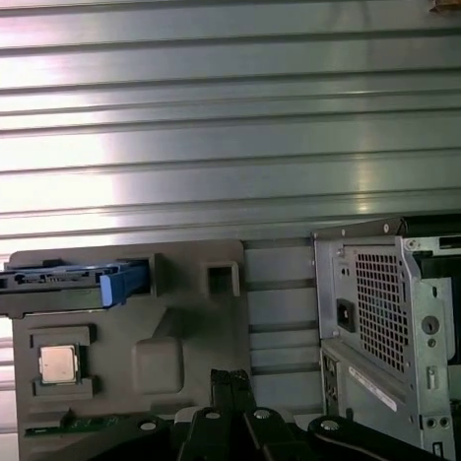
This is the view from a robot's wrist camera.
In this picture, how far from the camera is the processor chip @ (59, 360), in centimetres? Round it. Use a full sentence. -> In camera coordinates, the processor chip @ (59, 360) has a depth of 34 centimetres.
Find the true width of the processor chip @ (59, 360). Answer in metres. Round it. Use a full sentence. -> The true width of the processor chip @ (59, 360) is 0.03 metres.
